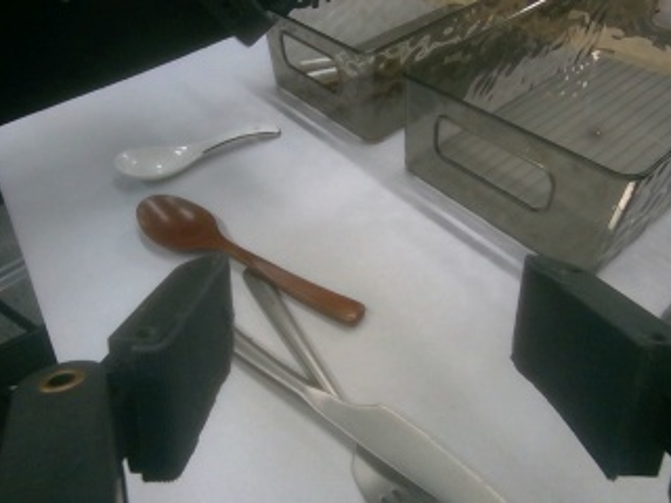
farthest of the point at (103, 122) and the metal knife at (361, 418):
point at (103, 122)
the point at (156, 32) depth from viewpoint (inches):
44
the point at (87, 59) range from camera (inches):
44
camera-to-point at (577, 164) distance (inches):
9
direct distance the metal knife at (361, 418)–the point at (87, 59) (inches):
48
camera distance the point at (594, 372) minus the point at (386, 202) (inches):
-10
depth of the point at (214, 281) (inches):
3
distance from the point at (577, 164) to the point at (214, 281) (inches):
8
